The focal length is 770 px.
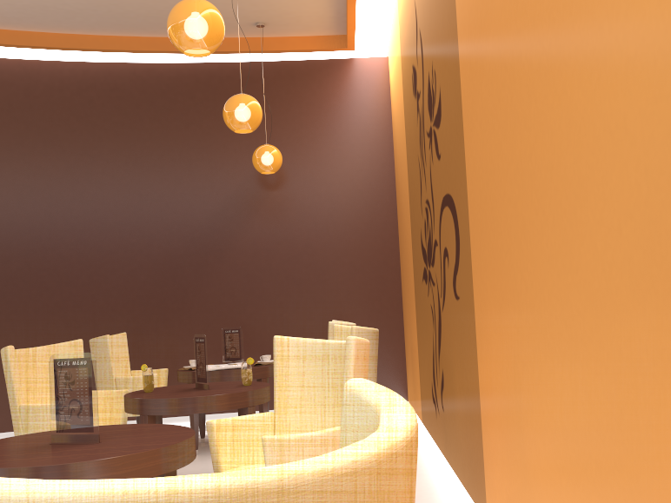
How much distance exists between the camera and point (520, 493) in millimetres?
2745

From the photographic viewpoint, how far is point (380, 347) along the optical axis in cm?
813

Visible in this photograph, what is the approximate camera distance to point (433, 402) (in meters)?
5.58

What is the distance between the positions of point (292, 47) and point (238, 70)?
63 centimetres

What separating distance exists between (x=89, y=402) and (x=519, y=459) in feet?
5.24

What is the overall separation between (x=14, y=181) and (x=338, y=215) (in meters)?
3.26

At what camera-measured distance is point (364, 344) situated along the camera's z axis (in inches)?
118

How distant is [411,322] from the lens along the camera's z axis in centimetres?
714

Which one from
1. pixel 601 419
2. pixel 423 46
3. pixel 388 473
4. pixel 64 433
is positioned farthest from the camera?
pixel 423 46

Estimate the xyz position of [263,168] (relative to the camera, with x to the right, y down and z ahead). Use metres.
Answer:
(-0.70, -0.81, 7.60)

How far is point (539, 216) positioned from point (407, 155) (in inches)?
175

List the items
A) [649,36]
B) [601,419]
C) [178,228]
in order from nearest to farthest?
[649,36]
[601,419]
[178,228]

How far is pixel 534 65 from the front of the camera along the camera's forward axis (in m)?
2.26

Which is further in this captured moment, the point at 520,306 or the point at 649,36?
the point at 520,306

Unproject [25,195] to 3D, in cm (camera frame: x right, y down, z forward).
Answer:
(-308, -56, 784)

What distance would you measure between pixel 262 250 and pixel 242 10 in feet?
7.86

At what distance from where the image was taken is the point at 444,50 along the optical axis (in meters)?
4.10

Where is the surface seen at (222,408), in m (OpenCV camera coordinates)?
(-0.63, 0.89, 4.35)

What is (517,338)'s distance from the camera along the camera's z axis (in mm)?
2666

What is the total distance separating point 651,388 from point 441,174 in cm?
306

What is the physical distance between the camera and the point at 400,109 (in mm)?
7168

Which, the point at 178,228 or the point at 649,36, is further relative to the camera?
the point at 178,228
